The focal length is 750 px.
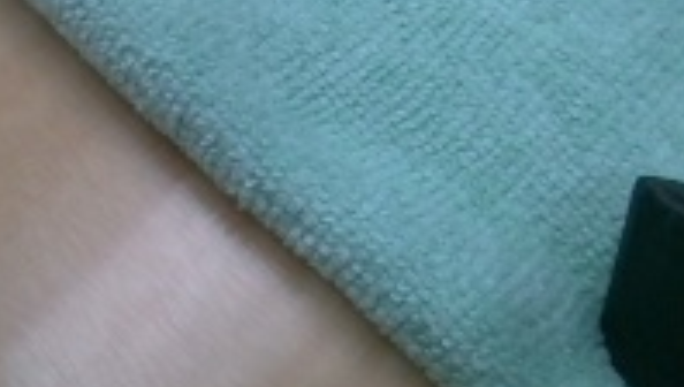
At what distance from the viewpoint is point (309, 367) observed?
99 millimetres

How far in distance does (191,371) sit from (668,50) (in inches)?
3.14

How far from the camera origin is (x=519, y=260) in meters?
0.095

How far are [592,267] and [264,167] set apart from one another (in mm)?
42

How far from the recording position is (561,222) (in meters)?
0.099

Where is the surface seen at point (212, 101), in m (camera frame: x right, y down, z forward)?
(-0.017, -0.012, 0.097)

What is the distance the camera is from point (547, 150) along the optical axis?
0.104 metres

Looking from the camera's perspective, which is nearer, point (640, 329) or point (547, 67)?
point (640, 329)

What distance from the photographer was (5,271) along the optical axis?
9.7 cm

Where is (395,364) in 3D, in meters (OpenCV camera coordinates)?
(0.007, 0.022, 0.099)

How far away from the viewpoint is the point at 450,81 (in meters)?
0.105

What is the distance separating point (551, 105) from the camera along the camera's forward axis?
107mm

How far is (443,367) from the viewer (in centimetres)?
9.1

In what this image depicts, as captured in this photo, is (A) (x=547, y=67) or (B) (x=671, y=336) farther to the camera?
(A) (x=547, y=67)

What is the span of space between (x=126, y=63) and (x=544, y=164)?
0.185 feet

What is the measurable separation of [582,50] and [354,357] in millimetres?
53

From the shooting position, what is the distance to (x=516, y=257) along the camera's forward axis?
0.096 meters

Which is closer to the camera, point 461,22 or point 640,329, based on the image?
point 640,329

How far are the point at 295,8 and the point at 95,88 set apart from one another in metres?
0.032

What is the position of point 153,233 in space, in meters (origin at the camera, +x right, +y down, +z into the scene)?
(-0.027, 0.006, 0.103)
